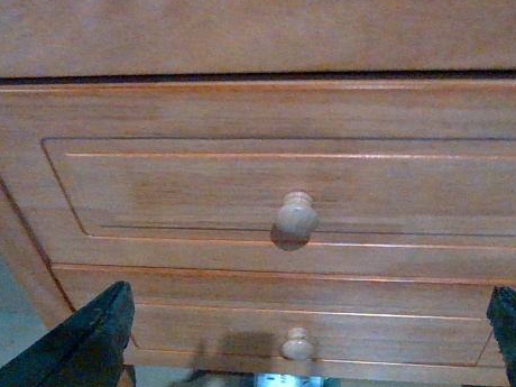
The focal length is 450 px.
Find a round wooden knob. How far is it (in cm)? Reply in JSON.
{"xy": [296, 349], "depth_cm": 36.3}
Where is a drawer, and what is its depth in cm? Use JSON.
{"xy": [496, 181], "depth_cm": 25.3}
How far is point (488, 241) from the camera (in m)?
0.283
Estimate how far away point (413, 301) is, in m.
0.326
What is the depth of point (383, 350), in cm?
37.6
